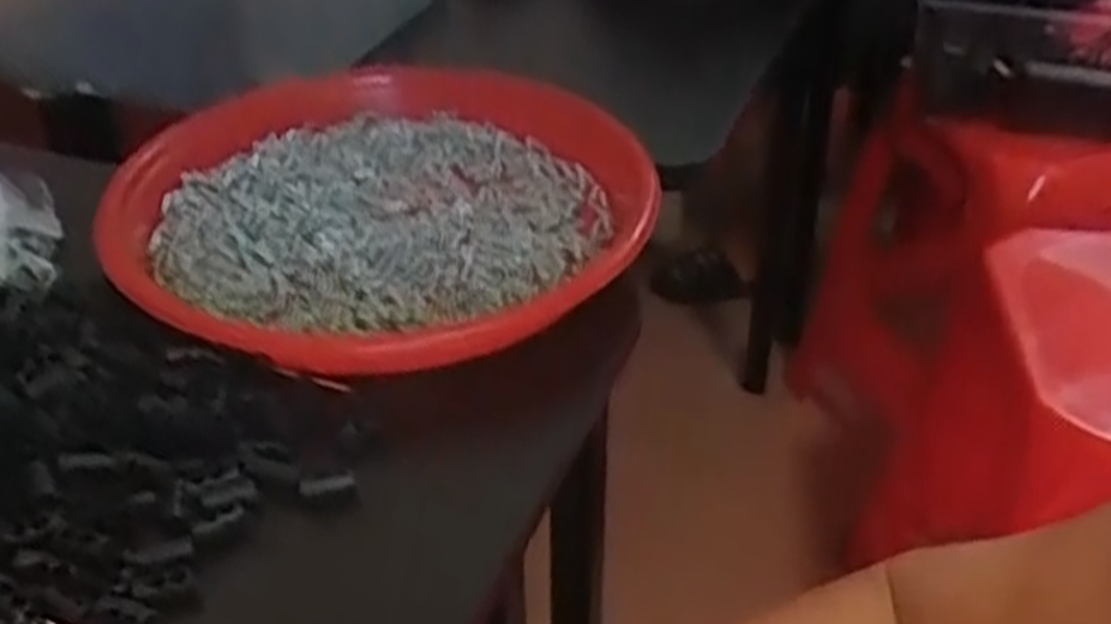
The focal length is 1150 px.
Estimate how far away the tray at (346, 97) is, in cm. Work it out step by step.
Endpoints: (103, 269), (656, 173)
True size ≈ 24.9 cm
Size in pixels = √((656 - 103)² + (269 - 173)²) = 561 px
Distance = focal length · true size / size in pixels = 1150 · 24.9 / 561 = 51.0 cm
